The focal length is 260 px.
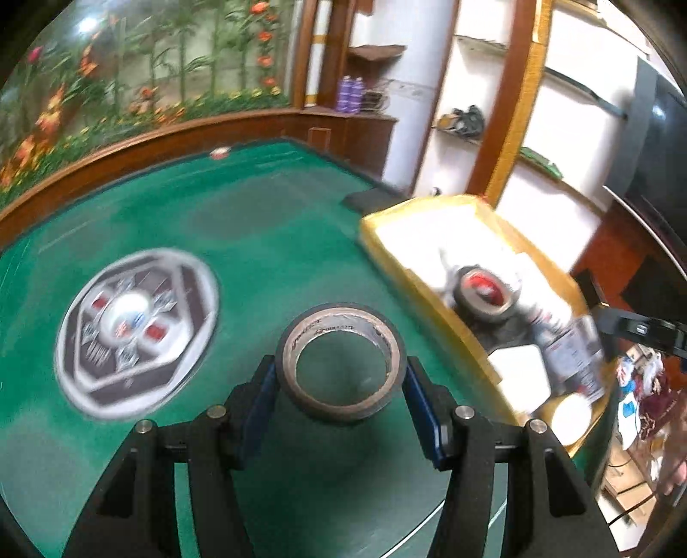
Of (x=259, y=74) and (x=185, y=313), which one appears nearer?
(x=185, y=313)

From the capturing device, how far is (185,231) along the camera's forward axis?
0.933ft

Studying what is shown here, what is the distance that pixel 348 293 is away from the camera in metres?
0.249

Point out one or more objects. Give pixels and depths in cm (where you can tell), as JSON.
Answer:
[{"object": "round grey-and-black emblem", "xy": [138, 331], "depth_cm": 18.1}, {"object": "red core", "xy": [483, 294], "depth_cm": 20.6}, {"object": "green table", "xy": [258, 241], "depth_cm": 28.8}, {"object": "black tape roll", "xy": [341, 365], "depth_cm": 19.6}, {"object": "flower-printed wall", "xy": [129, 86]}]

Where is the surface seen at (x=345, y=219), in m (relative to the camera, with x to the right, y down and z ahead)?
(0.006, -0.093, 0.346)

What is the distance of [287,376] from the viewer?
0.350 ft

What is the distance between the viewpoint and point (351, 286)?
256 mm

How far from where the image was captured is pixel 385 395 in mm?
97

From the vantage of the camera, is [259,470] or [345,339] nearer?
[259,470]

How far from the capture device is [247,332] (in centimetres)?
20.4

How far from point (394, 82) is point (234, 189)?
1.514 metres

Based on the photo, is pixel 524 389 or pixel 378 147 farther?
pixel 378 147

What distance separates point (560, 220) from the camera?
0.876 m

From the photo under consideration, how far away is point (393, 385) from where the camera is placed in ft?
0.329

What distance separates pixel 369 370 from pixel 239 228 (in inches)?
8.88

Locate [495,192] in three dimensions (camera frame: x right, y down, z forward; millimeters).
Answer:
(735, -459, 1045)

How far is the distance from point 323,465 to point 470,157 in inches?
55.04
